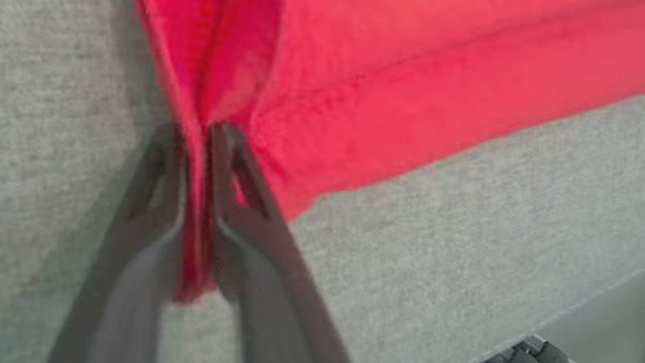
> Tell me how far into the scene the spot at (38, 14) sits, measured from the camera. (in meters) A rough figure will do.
0.09m
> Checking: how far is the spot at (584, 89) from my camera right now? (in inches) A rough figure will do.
8in
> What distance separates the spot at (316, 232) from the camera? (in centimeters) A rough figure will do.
14cm
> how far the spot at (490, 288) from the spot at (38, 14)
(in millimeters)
152mm
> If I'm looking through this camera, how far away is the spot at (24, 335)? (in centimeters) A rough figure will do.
9cm
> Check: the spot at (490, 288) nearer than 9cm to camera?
no
